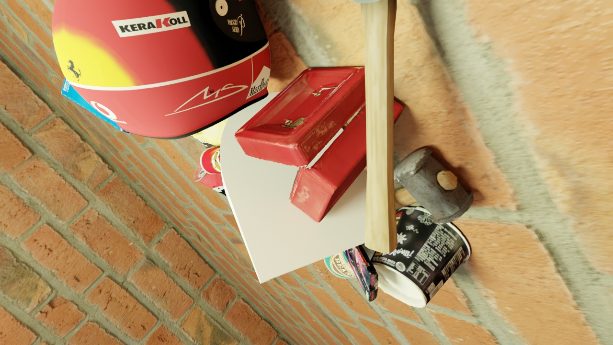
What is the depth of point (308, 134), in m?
0.48
